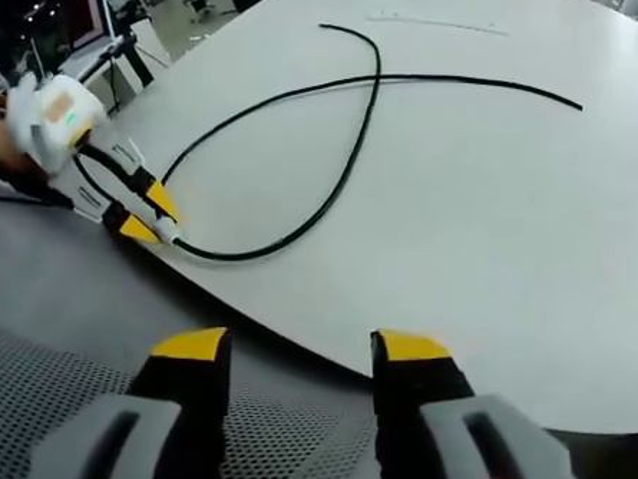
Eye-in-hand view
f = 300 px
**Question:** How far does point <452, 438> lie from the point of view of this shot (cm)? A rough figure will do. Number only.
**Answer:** 5

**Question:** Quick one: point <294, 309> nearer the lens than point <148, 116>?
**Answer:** Yes

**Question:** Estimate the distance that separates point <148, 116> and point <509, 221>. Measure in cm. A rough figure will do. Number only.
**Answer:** 60

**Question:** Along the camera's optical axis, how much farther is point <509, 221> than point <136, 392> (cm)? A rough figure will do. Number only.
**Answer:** 16

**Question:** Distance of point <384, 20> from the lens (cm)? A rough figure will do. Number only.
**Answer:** 47

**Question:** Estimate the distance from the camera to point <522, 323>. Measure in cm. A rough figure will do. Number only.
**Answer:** 18

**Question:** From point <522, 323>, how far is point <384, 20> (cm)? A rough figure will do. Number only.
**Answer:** 57

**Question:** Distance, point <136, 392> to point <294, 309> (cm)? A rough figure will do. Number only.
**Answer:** 17

